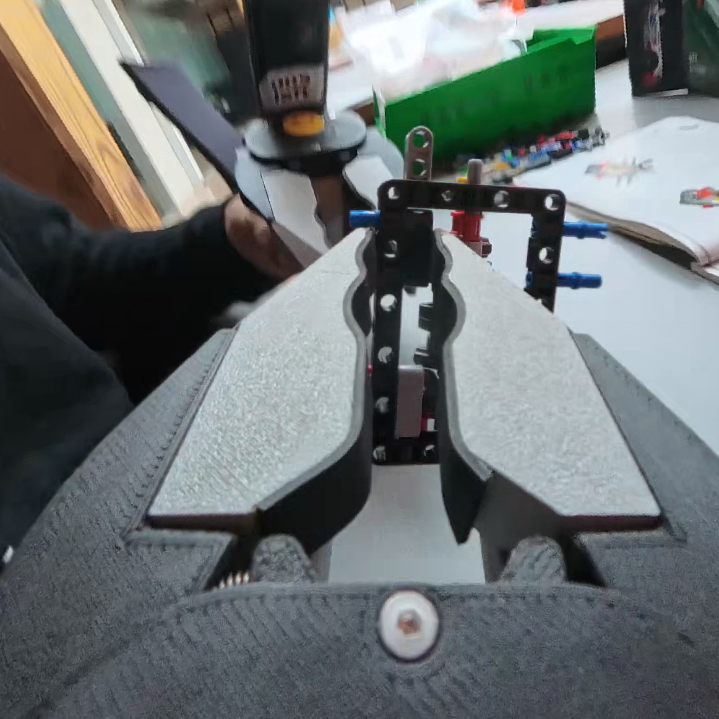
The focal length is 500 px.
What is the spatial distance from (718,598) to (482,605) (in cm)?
2.7

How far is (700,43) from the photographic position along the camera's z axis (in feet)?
1.561

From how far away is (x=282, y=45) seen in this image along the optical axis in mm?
256

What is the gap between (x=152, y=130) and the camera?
456.0cm

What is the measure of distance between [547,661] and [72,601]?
51mm

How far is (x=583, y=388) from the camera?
0.081 meters

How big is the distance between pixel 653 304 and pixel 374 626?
29.2 cm

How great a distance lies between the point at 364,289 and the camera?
4.29 inches

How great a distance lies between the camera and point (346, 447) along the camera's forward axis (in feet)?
0.249

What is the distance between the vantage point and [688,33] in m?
0.485

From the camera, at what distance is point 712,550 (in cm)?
6.1

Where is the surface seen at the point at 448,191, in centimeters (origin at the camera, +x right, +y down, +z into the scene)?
(2.8, -5.2, 14.1)

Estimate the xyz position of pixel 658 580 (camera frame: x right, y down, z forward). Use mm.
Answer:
(35, 25, 59)

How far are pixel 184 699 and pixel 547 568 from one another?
39 millimetres

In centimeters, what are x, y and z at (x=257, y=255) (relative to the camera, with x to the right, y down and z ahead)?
(-7.2, -8.0, 36.5)

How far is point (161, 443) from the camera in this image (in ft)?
0.259
